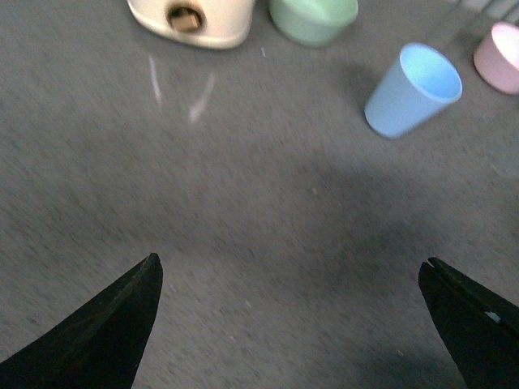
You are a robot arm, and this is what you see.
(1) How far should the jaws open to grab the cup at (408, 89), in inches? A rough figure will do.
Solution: Around 3 inches
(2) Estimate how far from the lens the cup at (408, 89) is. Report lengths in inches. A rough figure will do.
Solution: Around 13 inches
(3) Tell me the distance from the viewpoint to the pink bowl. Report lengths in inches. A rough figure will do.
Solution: Around 19 inches
